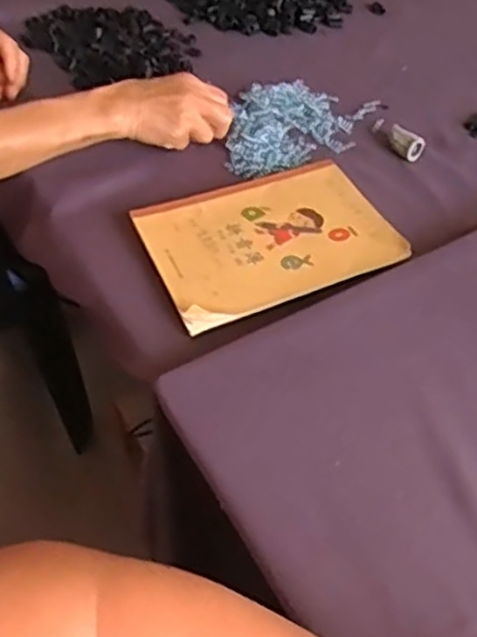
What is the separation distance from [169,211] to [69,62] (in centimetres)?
30.7

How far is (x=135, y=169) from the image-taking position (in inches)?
26.88

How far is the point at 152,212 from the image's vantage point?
619 mm

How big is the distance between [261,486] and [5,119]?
0.40 meters

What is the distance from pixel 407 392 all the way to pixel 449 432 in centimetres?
4.0

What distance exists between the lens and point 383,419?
47.5 cm

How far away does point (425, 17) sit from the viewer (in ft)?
3.05

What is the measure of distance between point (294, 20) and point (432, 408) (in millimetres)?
619

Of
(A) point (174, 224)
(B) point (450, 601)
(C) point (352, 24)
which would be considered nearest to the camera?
(B) point (450, 601)

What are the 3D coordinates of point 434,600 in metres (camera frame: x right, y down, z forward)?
(0.114, 0.164, 0.399)

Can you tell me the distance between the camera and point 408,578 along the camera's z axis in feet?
1.34

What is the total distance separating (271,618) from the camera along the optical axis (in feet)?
0.94

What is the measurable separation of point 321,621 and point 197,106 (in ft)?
1.58

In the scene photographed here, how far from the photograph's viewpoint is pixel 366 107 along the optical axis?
768mm

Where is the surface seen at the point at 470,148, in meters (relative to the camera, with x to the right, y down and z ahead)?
(0.253, -0.186, 0.728)

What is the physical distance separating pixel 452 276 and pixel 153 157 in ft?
1.06

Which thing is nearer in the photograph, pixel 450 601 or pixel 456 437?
pixel 450 601

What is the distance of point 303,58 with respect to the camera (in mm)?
840

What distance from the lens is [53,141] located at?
24.95 inches

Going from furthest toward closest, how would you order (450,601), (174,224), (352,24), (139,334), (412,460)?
(352,24) > (174,224) > (139,334) > (412,460) > (450,601)

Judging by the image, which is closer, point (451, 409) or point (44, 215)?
point (451, 409)

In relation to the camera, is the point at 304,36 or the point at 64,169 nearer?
the point at 64,169

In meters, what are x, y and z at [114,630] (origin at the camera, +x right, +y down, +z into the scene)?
(-0.046, 0.116, 0.260)
